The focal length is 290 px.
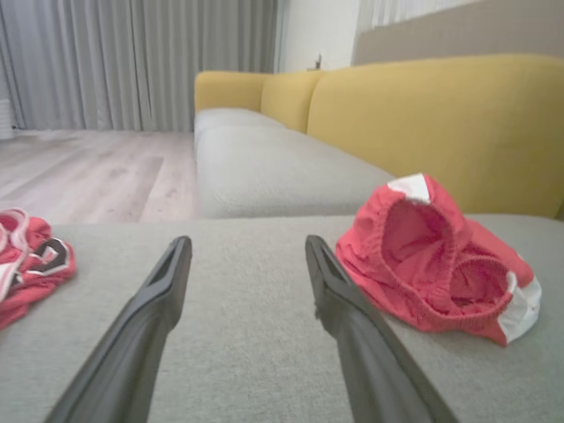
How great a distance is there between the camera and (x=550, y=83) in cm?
64.1

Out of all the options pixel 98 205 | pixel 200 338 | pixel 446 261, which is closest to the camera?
pixel 200 338

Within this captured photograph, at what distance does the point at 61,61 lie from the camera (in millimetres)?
2857

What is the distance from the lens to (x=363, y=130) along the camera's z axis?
3.749 feet

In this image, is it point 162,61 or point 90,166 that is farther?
point 162,61

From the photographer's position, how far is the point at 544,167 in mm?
701

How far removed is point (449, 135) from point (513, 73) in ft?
0.564

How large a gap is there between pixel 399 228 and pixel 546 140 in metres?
0.643

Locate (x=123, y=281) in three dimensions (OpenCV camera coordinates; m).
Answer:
(-0.158, 0.070, 0.268)

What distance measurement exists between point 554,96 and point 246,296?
0.781m

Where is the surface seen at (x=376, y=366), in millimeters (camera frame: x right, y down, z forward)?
(21, 34, 63)

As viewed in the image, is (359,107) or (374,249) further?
(359,107)

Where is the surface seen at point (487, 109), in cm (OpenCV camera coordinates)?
(45.5, -22.7, 68.8)

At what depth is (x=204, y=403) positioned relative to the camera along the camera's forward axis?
0.563 ft

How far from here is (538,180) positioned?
0.711 metres

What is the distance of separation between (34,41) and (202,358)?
4054 mm

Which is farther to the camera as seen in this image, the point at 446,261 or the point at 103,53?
the point at 103,53

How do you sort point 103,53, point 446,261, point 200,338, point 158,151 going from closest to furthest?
point 200,338
point 446,261
point 158,151
point 103,53

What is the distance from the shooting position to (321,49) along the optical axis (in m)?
2.230

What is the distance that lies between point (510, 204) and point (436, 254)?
0.606 metres

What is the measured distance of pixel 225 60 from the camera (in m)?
3.372

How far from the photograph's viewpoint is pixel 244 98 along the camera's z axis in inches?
106.99

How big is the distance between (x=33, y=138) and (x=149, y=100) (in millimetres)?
1282
